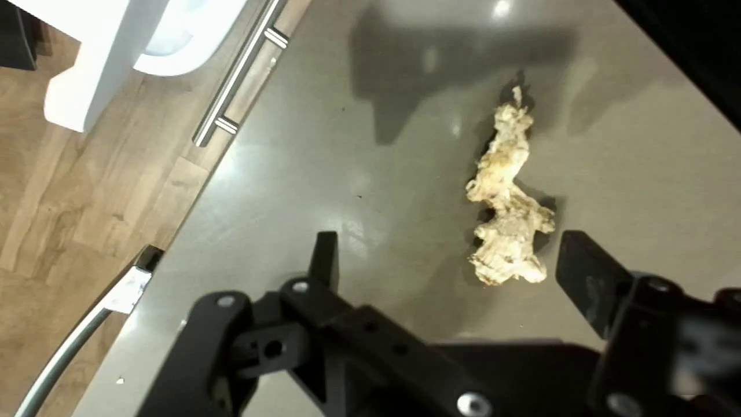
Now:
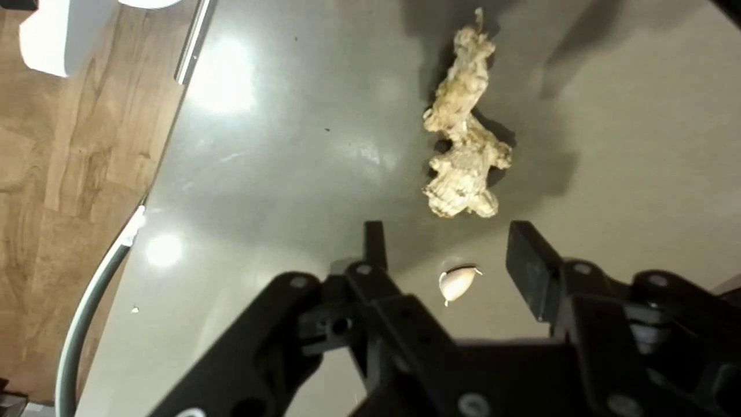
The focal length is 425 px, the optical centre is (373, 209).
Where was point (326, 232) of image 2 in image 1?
hidden
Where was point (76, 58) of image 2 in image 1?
[94, 114]
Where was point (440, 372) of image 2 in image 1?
on the gripper
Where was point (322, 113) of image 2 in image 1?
[359, 181]
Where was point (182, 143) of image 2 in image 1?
[211, 202]
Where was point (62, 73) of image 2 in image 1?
[80, 127]
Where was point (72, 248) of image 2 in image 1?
[20, 312]
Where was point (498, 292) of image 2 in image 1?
hidden
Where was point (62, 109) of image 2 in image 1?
[38, 165]
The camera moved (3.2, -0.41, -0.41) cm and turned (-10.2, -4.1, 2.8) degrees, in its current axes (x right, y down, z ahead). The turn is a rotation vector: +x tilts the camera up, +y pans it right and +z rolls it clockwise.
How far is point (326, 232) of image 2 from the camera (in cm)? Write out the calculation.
Same point in image 1: hidden, so can't triangulate
Depth by eye ≈ 26.6 cm
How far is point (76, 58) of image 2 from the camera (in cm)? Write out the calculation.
Same point in image 1: (94, 114)
Lens distortion: small
Without the rotation = (94, 114) rotated by (10.2, 4.1, -2.8) degrees = (116, 50)
Parallax in x = 116 - 76 = 40 px
Pixels from centre = 116 - 373 = -257 px
Depth = (focal length · move right - pixels from centre · move ahead) / parallax = (425 · 3.2 - (-257) · (-0.41)) / 40 = (1360 - 105.37) / 40 = 1254.63 / 40 = 31.4 cm
